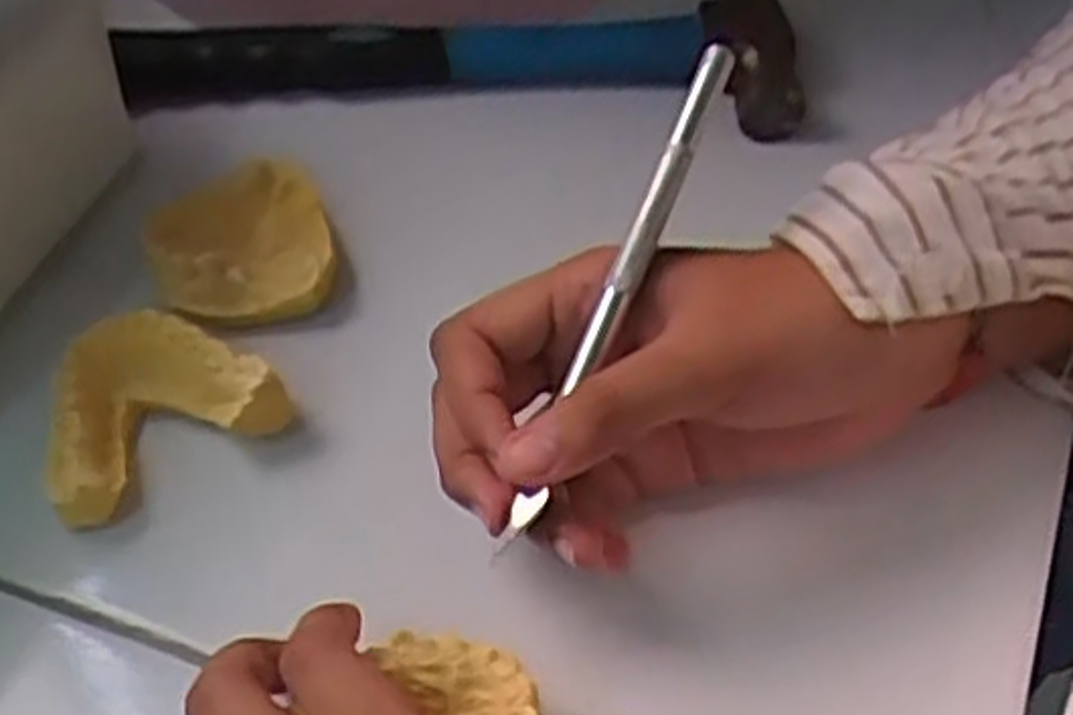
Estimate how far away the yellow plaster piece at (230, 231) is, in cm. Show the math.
Opposite edges: (145, 242), (337, 242)
Real span ≈ 6.2 cm
Span in the image = 337 - 145 = 192 px
Focal length ≈ 1270 px
Distance from the camera = focal length · real span / span in the image = 1270 · 6.2 / 192 = 41.0 cm
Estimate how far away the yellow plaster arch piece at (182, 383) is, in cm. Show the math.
Opposite edges: (49, 498), (279, 376)
Real span ≈ 7.4 cm
Span in the image = √((279 - 49)² + (498 - 376)²) = 260 px
Distance from the camera = focal length · real span / span in the image = 1270 · 7.4 / 260 = 36.1 cm
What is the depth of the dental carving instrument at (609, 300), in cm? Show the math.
Opposite edges: (723, 46), (512, 540)
Real span ≈ 13.1 cm
Span in the image = √((723 - 512)² + (540 - 46)²) = 537 px
Distance from the camera = focal length · real span / span in the image = 1270 · 13.1 / 537 = 31.0 cm
